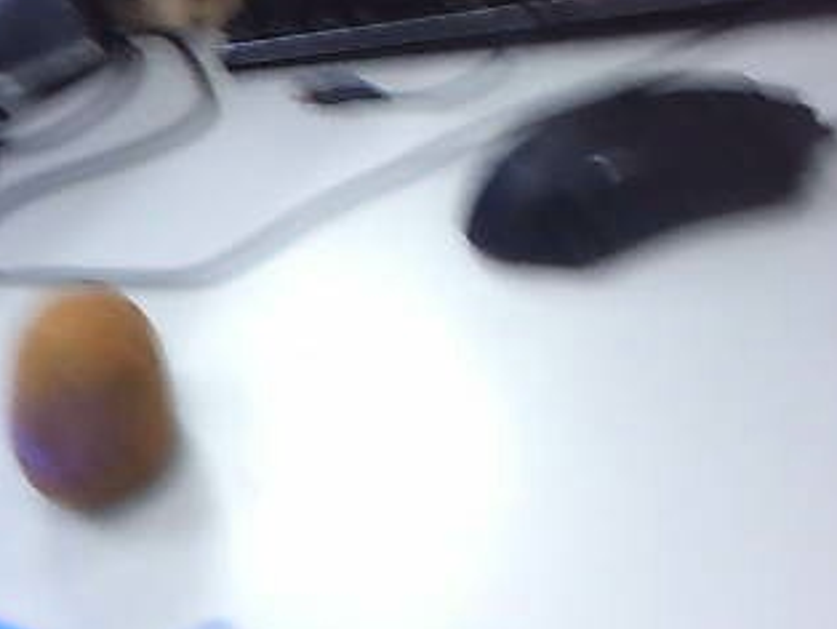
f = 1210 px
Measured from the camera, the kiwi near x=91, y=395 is 14 in away.
